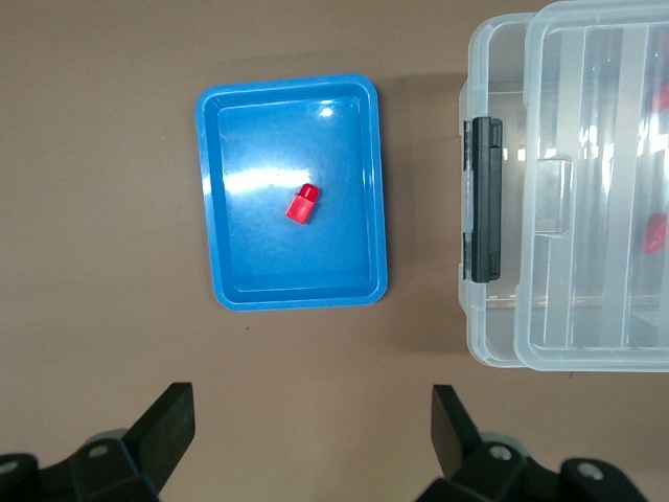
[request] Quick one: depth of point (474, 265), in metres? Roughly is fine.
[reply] Roughly 0.45 metres.
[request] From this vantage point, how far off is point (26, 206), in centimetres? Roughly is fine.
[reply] 64 centimetres from the camera.
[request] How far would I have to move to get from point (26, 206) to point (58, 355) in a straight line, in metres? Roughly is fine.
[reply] About 0.25 metres, straight-line.
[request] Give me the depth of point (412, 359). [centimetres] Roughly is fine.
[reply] It's 65 centimetres away.
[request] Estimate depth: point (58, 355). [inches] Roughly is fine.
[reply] That's 27 inches.
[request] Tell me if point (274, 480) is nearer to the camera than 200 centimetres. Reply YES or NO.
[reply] YES
